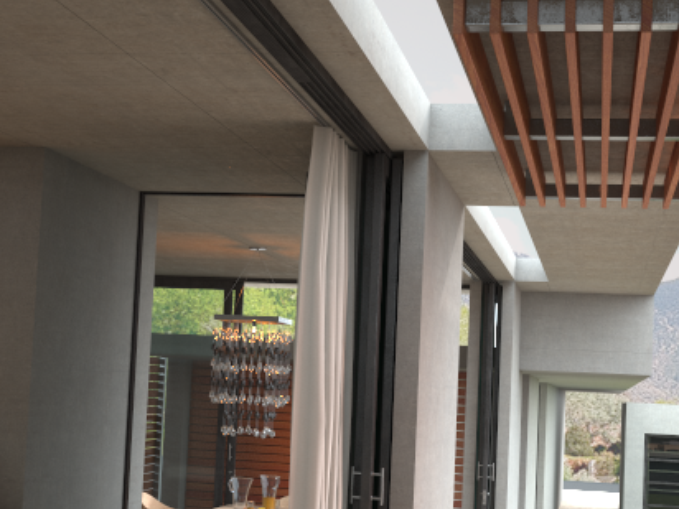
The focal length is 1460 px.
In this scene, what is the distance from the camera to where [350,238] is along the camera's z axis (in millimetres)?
7690

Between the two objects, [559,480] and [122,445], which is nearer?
[122,445]

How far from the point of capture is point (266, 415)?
13.1 meters

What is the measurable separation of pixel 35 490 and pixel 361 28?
12.6 feet

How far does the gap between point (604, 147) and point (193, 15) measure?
2091 millimetres

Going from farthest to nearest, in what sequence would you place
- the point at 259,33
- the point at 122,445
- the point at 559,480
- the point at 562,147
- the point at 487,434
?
the point at 559,480
the point at 487,434
the point at 122,445
the point at 562,147
the point at 259,33

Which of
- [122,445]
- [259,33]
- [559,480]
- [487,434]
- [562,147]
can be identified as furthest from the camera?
[559,480]

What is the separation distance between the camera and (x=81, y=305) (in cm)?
879

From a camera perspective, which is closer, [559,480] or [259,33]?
[259,33]

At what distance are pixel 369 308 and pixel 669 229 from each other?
394 centimetres

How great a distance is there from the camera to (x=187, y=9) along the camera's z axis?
5.05m

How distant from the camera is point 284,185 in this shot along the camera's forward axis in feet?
30.5

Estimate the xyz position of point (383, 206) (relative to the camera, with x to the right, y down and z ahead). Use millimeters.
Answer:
(224, -249, 7626)

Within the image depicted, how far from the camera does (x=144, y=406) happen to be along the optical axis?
10073 mm

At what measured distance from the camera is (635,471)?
32120 mm

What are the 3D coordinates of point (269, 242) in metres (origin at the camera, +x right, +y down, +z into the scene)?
(-0.63, -0.10, 12.95)

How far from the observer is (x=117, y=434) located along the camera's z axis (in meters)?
9.52

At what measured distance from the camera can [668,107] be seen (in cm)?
547

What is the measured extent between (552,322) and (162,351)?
4600 millimetres

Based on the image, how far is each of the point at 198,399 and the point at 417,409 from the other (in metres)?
9.72

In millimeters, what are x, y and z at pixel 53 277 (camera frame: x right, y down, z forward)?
(-1650, 133, 8314)

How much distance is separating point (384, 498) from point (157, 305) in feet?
32.8
